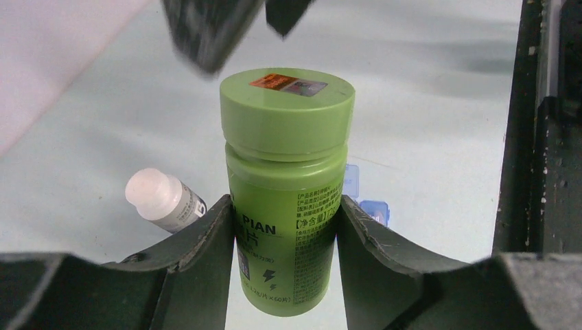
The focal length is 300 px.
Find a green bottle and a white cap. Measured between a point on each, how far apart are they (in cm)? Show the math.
Green bottle: pixel (285, 106), depth ≈ 9.1 cm
White cap: pixel (152, 188), depth ≈ 27.5 cm
Gap in the image plane ≈ 13.5 cm
Depth gap = 27.5 - 9.1 = 18.4 cm
Distance = √(gap in the image plane² + depth gap²) = √(13.5² + 18.4²) = 22.8 cm
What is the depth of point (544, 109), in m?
0.323
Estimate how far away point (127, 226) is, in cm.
36.3
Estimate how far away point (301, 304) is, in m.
0.144
